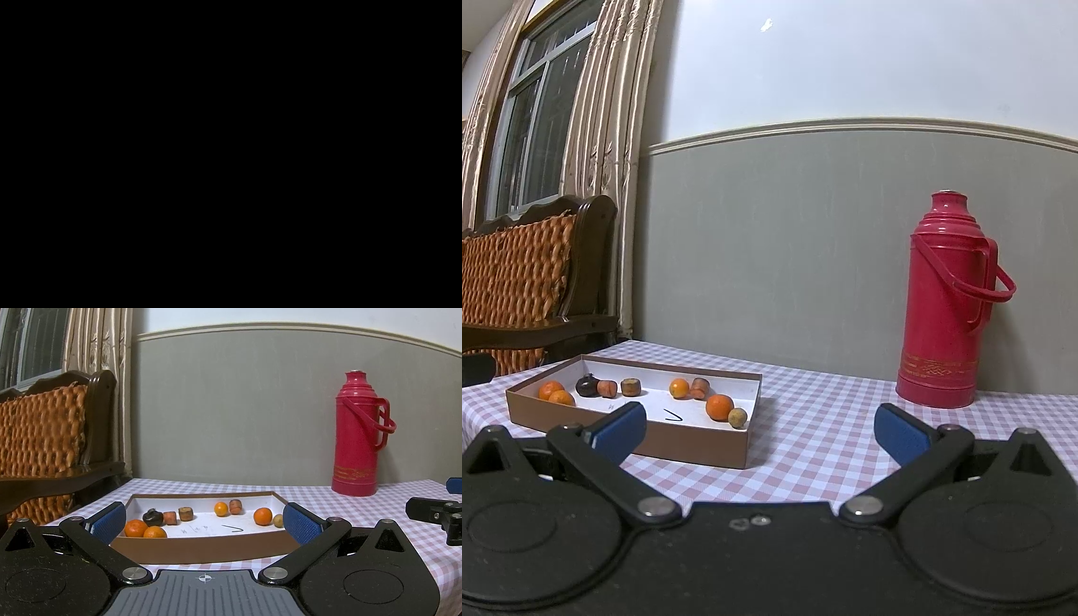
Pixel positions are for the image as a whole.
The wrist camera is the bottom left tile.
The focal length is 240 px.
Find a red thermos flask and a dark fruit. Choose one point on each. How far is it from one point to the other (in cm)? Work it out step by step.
Red thermos flask: at (357, 433), depth: about 58.4 cm
Dark fruit: at (152, 516), depth: about 45.0 cm
Gap across the image: about 56.8 cm
Depth gap = 58.4 - 45.0 = 13.4 cm
Straight-line distance = sqrt(gap across the image^2 + depth gap^2) = sqrt(56.8^2 + 13.4^2) = 58.4 cm
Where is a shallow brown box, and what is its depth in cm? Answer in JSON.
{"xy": [206, 546], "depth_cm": 32.7}
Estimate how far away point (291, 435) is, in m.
0.775
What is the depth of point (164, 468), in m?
0.889
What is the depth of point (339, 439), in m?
0.643
